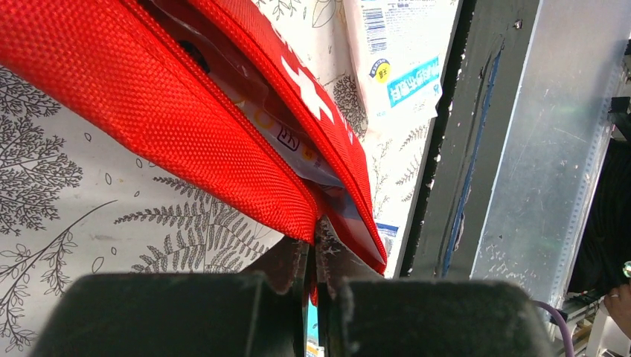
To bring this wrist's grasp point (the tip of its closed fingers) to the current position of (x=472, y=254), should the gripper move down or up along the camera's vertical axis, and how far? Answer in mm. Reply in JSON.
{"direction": "down", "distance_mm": 69}

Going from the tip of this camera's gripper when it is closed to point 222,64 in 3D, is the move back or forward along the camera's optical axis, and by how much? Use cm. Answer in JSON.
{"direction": "back", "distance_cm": 4.3}

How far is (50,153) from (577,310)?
886 millimetres

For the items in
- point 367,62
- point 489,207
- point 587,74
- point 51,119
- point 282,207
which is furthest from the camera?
point 587,74

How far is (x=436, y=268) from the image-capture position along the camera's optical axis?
345mm

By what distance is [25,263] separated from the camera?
14.2 cm

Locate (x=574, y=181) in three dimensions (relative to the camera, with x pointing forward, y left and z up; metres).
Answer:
(0.567, -0.462, 0.000)

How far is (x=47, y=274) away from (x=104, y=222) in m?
0.033

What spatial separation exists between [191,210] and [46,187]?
0.214 ft

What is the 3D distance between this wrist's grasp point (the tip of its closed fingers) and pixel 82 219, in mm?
111

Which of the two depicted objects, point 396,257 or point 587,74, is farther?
point 587,74

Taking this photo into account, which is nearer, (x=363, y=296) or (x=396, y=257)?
(x=363, y=296)

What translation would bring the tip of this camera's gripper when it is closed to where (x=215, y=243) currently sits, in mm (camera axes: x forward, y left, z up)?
(44, 59, -19)

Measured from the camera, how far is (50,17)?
0.063 m

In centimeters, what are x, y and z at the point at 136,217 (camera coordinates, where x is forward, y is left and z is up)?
(16.5, 9.4, -1.9)

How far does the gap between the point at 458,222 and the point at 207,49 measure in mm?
323

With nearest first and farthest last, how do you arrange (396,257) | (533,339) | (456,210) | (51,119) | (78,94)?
(533,339) < (78,94) < (51,119) < (396,257) < (456,210)

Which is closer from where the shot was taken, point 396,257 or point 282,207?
point 282,207

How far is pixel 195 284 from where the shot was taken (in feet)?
0.110

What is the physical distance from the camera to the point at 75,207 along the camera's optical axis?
5.88 inches

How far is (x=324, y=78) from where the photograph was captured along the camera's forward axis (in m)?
0.218

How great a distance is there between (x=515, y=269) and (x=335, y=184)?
0.467m

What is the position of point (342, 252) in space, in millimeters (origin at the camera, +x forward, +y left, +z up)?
(97, -8, -21)

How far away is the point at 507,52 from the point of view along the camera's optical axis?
348 millimetres

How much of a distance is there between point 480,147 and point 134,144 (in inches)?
13.96

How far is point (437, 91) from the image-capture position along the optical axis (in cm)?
26.7

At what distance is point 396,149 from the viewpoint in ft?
0.898
